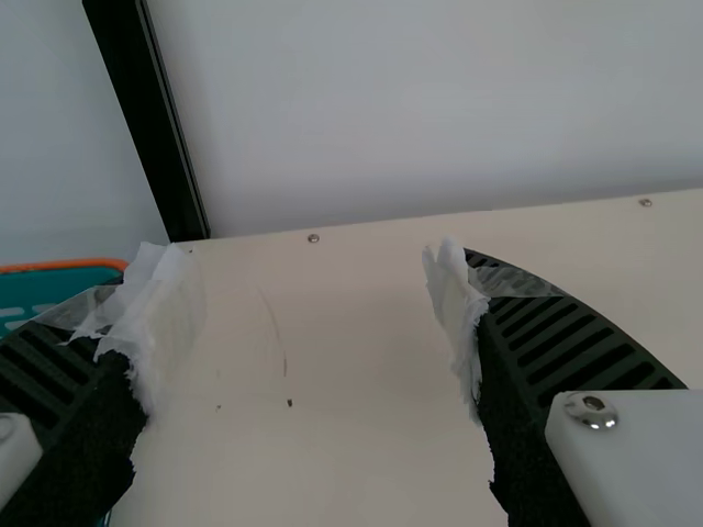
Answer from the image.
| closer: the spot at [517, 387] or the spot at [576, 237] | spot at [517, 387] |
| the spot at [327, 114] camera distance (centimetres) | 47.0 |
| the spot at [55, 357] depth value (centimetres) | 8.5 |
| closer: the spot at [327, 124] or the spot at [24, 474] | spot at [24, 474] |
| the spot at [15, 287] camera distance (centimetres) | 40.0 |
